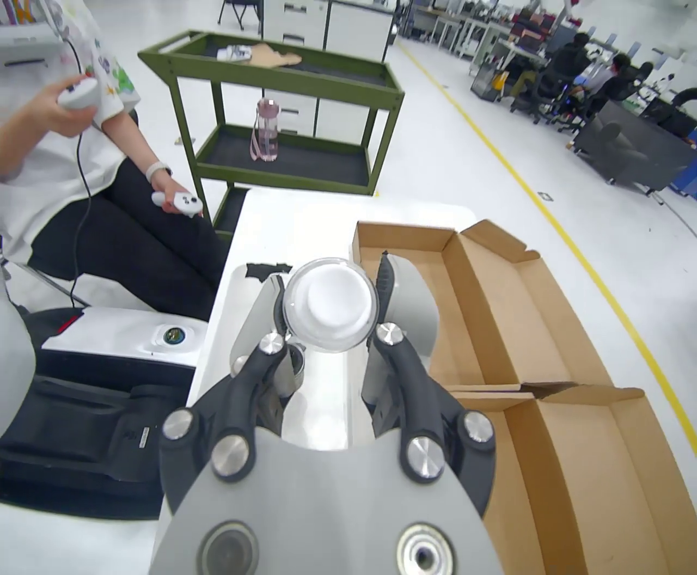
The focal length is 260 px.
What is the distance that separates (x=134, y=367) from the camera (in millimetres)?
587

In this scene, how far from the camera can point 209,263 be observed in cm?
76.5

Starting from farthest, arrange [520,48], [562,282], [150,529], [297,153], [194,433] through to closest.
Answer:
[520,48] > [562,282] > [297,153] > [150,529] > [194,433]

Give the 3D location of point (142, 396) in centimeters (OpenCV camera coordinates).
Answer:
(-49.3, 31.0, 62.3)

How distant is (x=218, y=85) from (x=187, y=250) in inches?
27.98

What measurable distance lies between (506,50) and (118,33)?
4730 mm

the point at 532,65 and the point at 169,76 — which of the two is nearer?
the point at 169,76

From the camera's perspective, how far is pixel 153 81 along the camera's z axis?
215.8 centimetres

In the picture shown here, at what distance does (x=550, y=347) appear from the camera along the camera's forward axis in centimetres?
47.0

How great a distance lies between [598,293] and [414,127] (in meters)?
1.932

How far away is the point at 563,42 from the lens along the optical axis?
2.903m

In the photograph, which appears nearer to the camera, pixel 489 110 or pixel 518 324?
pixel 518 324

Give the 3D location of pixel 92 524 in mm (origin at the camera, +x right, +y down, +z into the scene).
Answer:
(-440, 449, 394)

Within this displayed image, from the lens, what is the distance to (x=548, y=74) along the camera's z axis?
2.873m

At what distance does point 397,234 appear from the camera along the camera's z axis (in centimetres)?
54.0

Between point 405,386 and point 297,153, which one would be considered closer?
point 405,386

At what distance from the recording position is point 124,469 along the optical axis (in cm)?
52.0

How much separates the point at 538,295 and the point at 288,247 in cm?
54.7

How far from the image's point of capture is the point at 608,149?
227.7 centimetres

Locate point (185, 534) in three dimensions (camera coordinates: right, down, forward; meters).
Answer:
(-0.029, 0.049, 0.044)

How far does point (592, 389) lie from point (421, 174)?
70.13 inches

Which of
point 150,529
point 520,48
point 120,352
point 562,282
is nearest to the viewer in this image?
point 150,529

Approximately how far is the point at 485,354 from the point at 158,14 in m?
5.494
